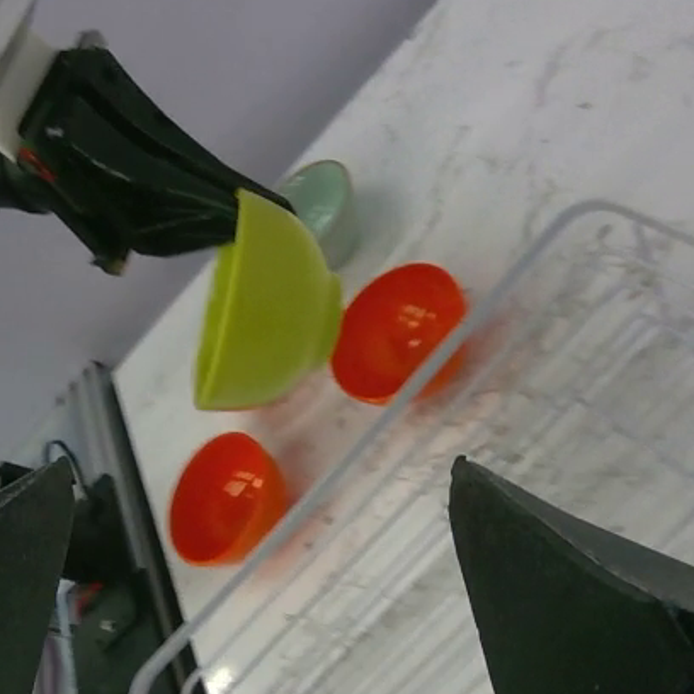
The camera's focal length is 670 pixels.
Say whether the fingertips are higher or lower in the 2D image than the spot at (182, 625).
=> Higher
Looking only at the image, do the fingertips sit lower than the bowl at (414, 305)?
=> Yes
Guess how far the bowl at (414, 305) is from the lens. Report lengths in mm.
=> 510 millimetres
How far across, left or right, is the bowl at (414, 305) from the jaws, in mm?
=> Right 115 millimetres
